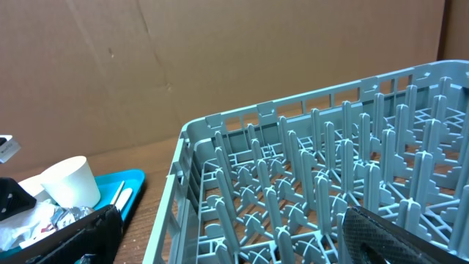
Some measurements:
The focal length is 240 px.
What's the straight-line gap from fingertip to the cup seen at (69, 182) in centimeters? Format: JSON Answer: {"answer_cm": 40.9}
